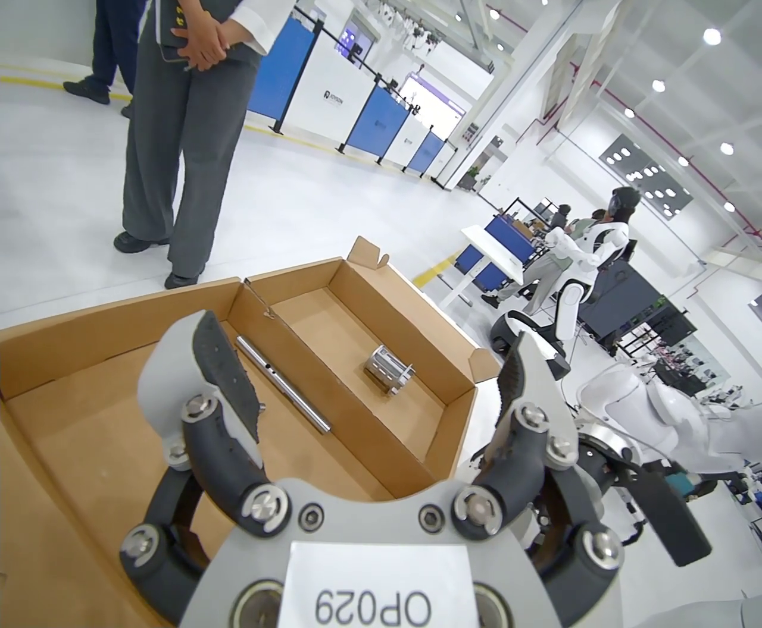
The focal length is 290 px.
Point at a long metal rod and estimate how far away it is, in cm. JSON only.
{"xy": [244, 345], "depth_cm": 33.0}
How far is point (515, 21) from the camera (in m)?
4.629
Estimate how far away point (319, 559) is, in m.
0.056
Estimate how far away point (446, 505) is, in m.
0.065
